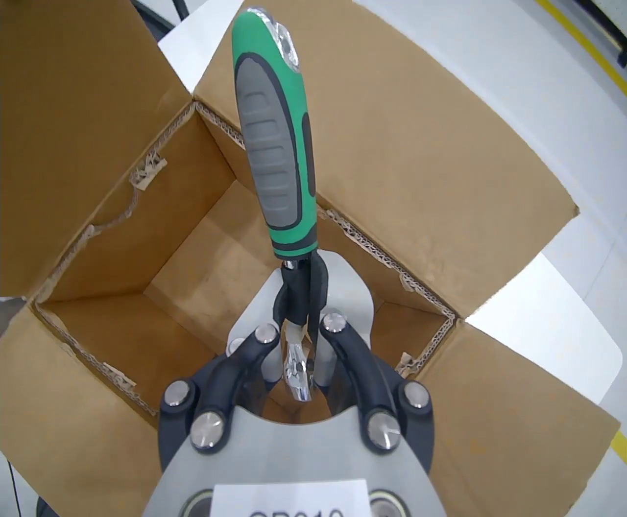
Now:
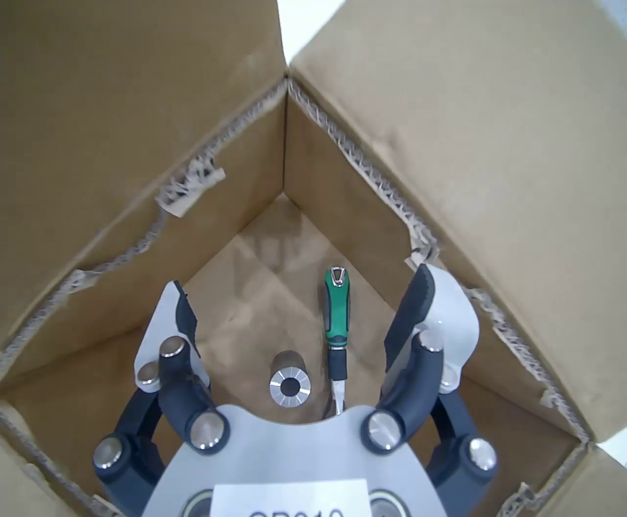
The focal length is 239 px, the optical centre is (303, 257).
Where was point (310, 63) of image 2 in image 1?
[203, 90]
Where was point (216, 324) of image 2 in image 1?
[197, 283]
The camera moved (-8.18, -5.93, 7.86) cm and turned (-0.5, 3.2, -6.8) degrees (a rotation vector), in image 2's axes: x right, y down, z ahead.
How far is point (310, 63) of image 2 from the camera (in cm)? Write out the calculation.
In image 1: (203, 90)
Lens distortion: too large to triangulate
Depth: about 11.3 cm
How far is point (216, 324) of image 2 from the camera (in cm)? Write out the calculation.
In image 1: (197, 283)
Lens distortion: small
Corrected for the turn = (197, 283) rotated by (0.5, -3.2, 6.8) degrees = (178, 268)
Parallax in y = 268 - 324 = -56 px
Pixels from centre = 268 - 257 = 11 px
Depth = (focal length * move down - pixels from centre * move ahead) / parallax = (239 * (-5.93) - 11 * 7.86) / (-56) = (-1417.27 - 86.46) / (-56) = -1503.73 / (-56) = 26.9 cm
